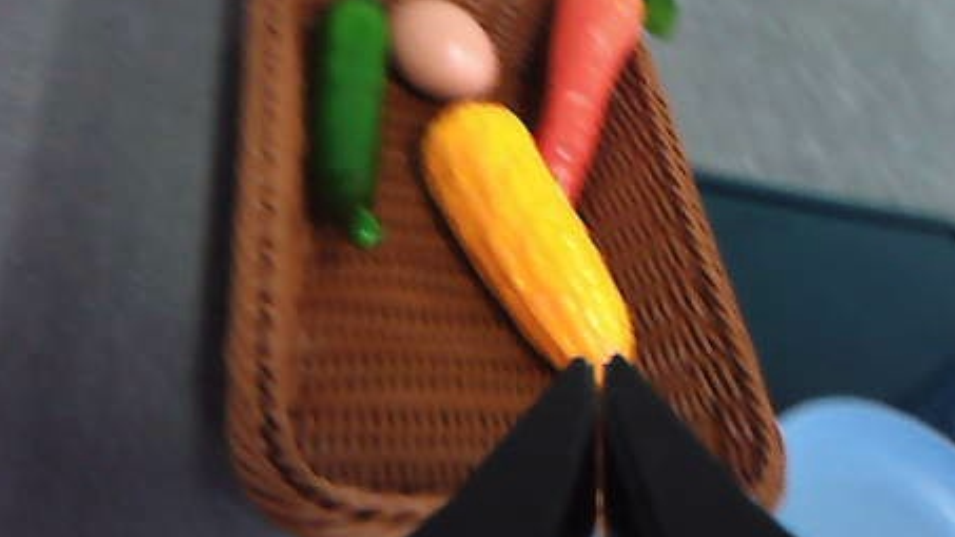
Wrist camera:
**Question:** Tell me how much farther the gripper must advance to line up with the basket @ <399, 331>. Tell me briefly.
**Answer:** Looking down the gripper's axis, the fingertips are behind the basket @ <399, 331> by 21.8 centimeters.

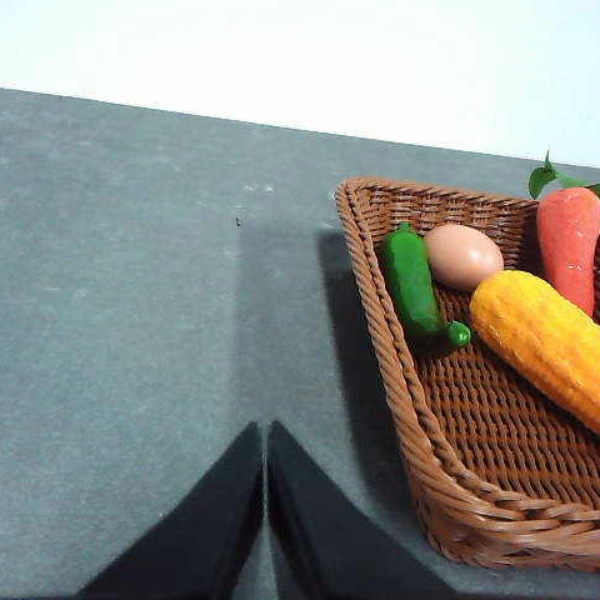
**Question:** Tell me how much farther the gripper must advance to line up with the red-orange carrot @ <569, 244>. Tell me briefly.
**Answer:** Looking down the gripper's axis, the fingertips are behind the red-orange carrot @ <569, 244> by 26.3 centimeters.

